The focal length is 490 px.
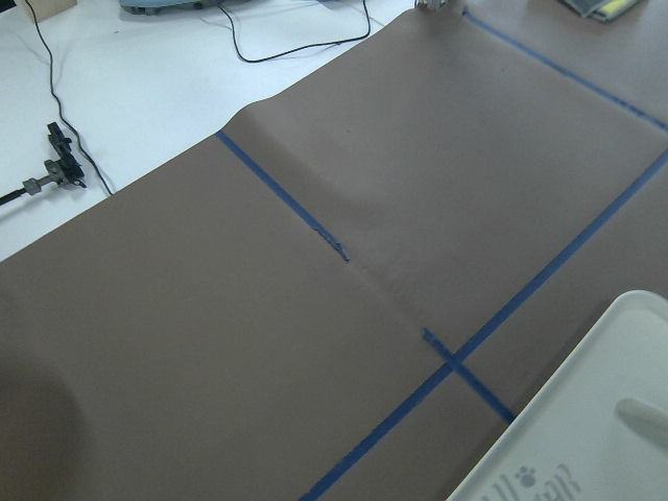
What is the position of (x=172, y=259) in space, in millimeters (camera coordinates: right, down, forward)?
(-172, 6, 517)

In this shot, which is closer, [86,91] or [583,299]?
[583,299]

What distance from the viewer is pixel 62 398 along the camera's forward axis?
444mm

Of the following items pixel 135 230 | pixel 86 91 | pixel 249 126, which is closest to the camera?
pixel 135 230

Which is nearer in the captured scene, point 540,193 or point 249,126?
point 540,193

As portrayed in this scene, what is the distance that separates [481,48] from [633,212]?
306 mm

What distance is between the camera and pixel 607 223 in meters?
0.517

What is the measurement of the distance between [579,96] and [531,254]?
0.255 meters

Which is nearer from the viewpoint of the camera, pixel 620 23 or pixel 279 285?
pixel 279 285

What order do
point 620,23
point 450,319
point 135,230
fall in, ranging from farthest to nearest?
point 620,23, point 135,230, point 450,319

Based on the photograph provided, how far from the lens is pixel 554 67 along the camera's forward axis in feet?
2.119

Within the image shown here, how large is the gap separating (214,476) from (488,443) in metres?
0.232

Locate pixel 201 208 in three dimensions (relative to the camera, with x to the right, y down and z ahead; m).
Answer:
(-0.150, -0.051, 0.551)

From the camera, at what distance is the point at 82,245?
0.531 m

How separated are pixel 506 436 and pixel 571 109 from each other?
41.8cm

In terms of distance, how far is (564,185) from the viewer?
54.5 cm

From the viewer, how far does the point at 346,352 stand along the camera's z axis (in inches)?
17.95

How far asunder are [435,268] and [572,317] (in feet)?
0.447

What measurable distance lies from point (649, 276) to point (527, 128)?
221 millimetres

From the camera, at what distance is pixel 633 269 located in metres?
0.487

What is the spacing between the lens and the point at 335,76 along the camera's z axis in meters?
0.656

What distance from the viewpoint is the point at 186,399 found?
1.442 ft

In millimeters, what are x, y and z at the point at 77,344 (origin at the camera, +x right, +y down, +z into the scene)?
(-249, 89, 471)
